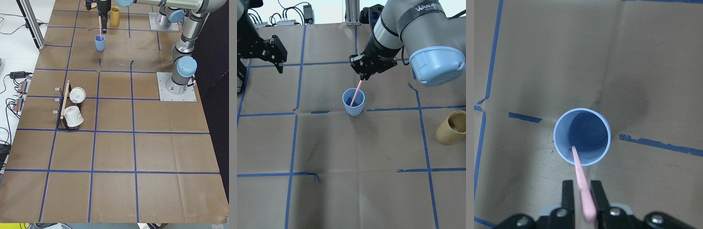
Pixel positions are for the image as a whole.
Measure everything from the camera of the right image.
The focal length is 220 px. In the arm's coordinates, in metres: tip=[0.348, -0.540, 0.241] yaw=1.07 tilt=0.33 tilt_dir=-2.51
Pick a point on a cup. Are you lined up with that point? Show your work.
Cup: at (588, 131)
Where the gripper would land: (612, 152)
Gap right in the picture ~ -0.040 m
Gap up in the picture ~ 0.037 m
Picture right, in the arm's axes = (cos(yaw), sin(yaw)) = (cos(1.07), sin(1.07)) = (0.480, 0.877)
Picture up, in the arm's axes = (-sin(yaw), cos(yaw)) = (-0.877, 0.480)
Move = gap right * picture right + gap up * picture up = -0.040 * (0.480, 0.877) + 0.037 * (-0.877, 0.480) = (-0.052, -0.017) m
Target = tip + move = (0.348, -0.540) + (-0.052, -0.017) = (0.296, -0.557) m
Distance to move = sqrt((-0.052)**2 + (-0.017)**2) = 0.055 m
Lined up (within 0.02 m)? 0.055 >= 0.02, so no
